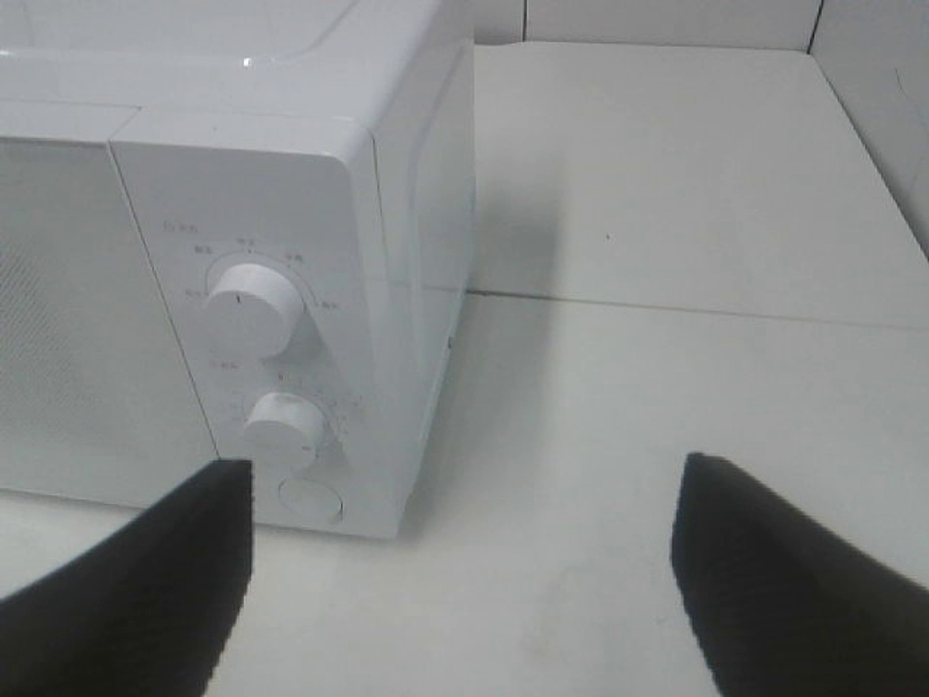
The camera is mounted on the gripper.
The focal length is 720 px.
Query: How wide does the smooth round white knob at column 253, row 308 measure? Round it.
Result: Approx. 4 centimeters
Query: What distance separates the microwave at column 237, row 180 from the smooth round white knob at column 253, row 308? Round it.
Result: Approx. 5 centimeters
